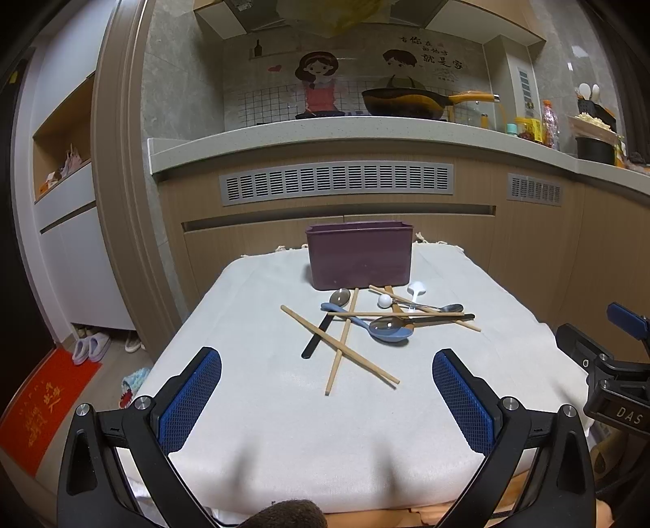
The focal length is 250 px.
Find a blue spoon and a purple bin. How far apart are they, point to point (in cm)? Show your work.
Blue spoon: at (384, 334), depth ≈ 30.9 cm
Purple bin: at (350, 255), depth ≈ 42.1 cm
Gap in the image plane ≈ 11.4 cm
Depth gap = 42.1 - 30.9 = 11.2 cm
Straight-line distance = sqrt(gap in the image plane^2 + depth gap^2) = sqrt(11.4^2 + 11.2^2) = 16.0 cm
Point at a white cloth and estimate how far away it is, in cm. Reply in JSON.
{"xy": [267, 439], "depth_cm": 19.1}
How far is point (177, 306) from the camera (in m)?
0.652
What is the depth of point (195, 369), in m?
0.088
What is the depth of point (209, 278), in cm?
67.1
